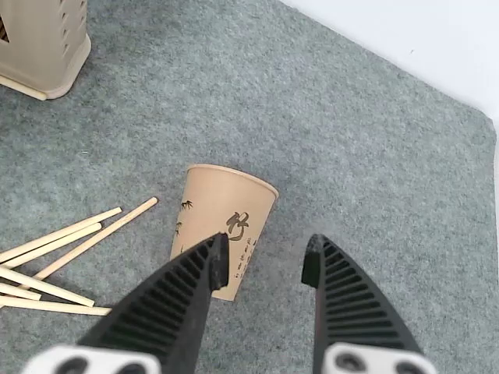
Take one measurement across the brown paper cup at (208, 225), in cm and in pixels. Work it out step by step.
True size ≈ 6.0 cm
Edges: (179, 213), (255, 245)
Size in pixels = √((255 - 179)² + (245 - 213)²) = 82 px
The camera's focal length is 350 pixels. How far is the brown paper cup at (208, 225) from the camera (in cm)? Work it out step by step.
Depth = focal length × true size / size in pixels = 350 × 6.0 / 82 = 25.6 cm
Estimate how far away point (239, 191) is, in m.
0.249
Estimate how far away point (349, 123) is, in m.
0.402
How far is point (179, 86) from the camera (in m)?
0.324
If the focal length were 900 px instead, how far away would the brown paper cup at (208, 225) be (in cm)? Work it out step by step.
Depth = focal length × true size / size in pixels = 900 × 6.0 / 82 = 65.9 cm
